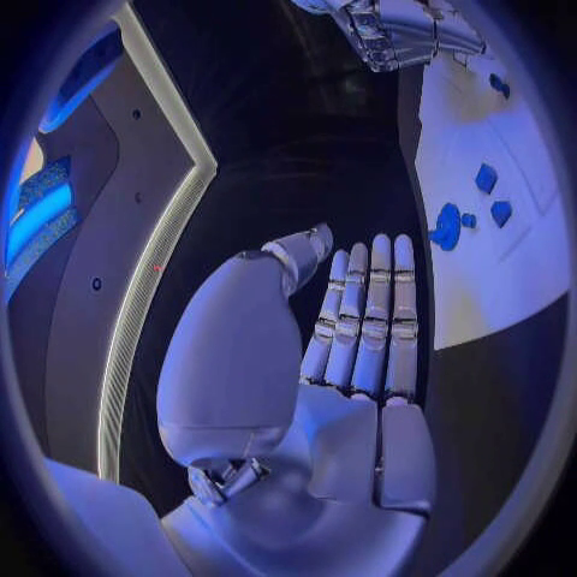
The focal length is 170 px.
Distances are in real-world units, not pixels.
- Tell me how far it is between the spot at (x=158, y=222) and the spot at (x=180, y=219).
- Roughly 0.24 meters in a straight line.
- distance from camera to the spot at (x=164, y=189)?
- Close to 1.26 meters.
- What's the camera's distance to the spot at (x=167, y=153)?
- I'd say 1.22 meters.
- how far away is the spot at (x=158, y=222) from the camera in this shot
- That's 1.23 meters.
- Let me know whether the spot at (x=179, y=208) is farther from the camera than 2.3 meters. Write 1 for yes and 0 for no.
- 0
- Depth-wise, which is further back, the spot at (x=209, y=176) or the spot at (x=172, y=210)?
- The spot at (x=209, y=176) is more distant.
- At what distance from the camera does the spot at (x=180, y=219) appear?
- Looks like 1.34 meters.
